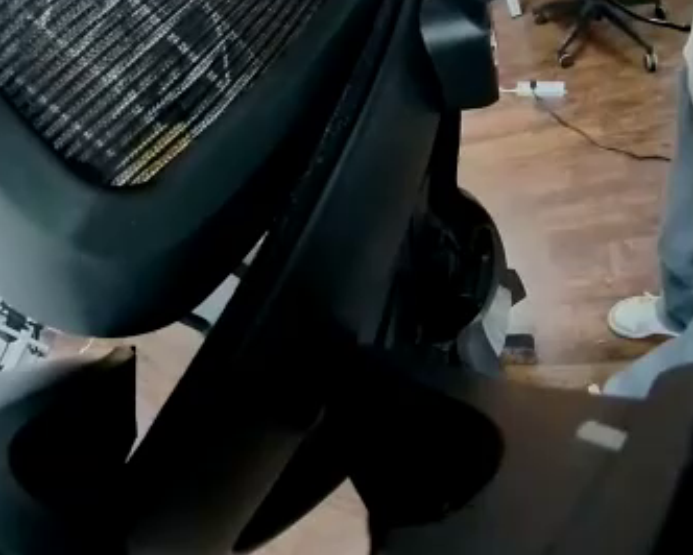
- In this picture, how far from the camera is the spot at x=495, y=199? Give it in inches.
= 51.5
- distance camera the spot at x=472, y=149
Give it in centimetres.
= 137.1
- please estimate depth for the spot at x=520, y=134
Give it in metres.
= 1.309
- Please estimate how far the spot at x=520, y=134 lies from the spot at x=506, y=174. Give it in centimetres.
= 20.5
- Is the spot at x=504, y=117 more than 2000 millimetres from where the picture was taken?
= no
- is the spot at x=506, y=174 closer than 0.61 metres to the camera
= no
